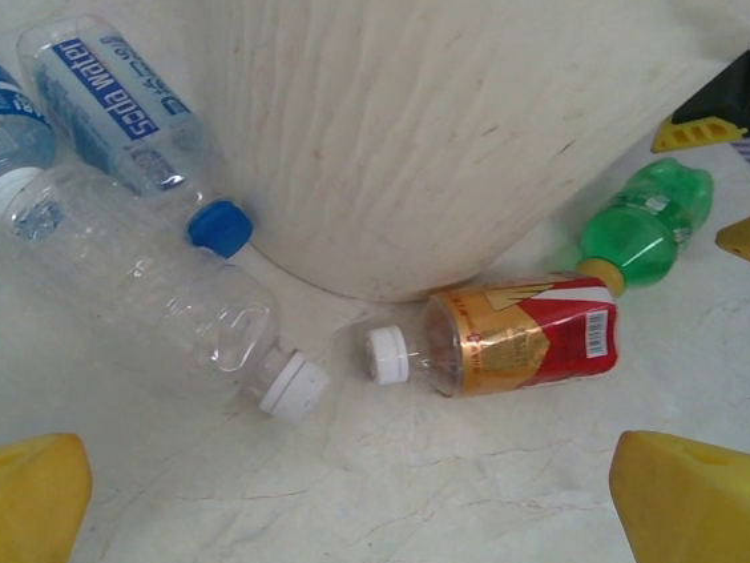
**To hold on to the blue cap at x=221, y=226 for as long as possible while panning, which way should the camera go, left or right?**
Left

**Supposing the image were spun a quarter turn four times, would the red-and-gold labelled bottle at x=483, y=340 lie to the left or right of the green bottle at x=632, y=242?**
Left

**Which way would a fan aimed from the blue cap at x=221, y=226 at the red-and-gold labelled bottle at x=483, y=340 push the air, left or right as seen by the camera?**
Right

